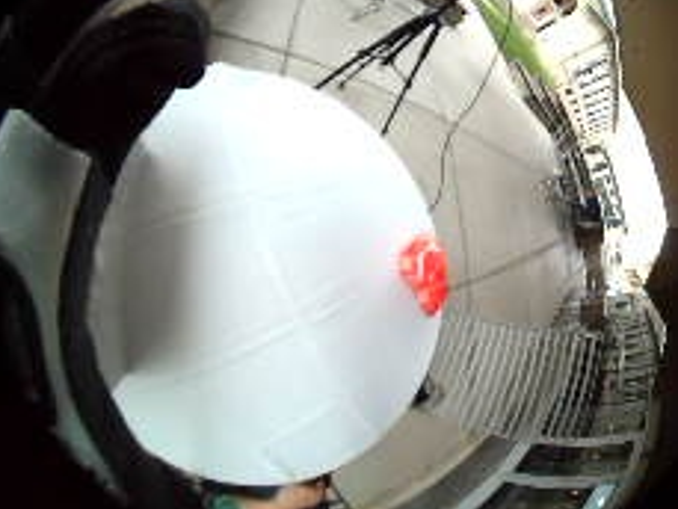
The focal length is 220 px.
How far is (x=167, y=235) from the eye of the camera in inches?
11.75

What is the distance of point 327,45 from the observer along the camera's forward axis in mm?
1333

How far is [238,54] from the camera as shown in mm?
1048

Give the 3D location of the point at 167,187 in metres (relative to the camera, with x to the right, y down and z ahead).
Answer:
(-0.273, -0.091, 0.295)

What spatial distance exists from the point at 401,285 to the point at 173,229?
16.62 inches

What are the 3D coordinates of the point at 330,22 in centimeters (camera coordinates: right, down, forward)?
(-17.3, -209.7, 136.2)

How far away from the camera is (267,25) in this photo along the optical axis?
1126 mm

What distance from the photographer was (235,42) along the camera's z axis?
103.3 cm

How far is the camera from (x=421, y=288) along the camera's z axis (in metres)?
0.440

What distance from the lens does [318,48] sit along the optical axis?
51.11 inches

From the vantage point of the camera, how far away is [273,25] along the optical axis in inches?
45.07

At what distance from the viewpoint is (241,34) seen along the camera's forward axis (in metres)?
1.044

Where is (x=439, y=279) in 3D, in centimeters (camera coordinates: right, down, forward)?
(20.7, 5.8, 44.0)
